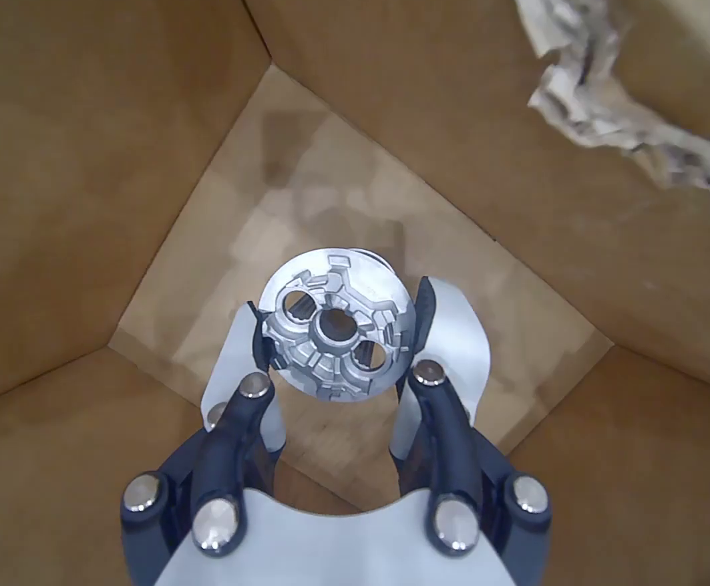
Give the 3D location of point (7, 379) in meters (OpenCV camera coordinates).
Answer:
(-0.173, 0.043, 0.149)

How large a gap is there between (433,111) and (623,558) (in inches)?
8.50

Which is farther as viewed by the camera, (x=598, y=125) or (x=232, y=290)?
(x=232, y=290)

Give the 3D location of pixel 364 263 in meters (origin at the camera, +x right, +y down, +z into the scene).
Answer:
(0.002, -0.009, 0.110)

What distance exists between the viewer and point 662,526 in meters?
0.138

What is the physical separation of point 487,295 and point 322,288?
146 mm

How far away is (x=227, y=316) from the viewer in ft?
0.730

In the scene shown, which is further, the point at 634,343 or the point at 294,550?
the point at 634,343

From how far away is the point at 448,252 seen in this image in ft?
0.698

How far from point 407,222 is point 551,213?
9.6 cm

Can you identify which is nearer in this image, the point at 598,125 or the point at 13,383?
the point at 598,125

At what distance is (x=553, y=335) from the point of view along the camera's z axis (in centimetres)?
22.3

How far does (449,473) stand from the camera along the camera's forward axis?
66 mm

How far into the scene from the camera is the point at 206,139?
17.7cm

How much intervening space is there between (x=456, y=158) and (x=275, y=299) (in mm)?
99

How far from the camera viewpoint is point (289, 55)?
0.518 feet

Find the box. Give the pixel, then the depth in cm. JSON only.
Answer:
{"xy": [65, 135], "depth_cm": 10.1}

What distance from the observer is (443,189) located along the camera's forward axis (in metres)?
0.190
